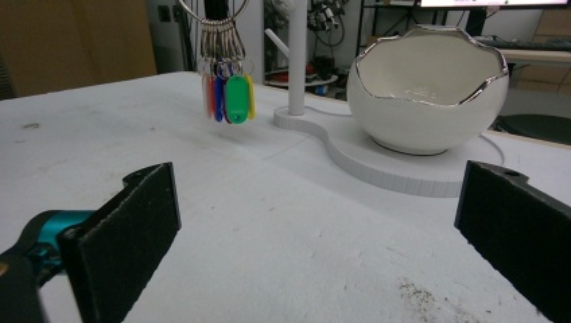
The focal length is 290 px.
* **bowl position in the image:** (424, 86)
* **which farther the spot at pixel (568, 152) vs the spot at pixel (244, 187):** The spot at pixel (568, 152).
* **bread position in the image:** Not in frame.
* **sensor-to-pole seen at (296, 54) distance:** 333 millimetres.
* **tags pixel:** (229, 94)
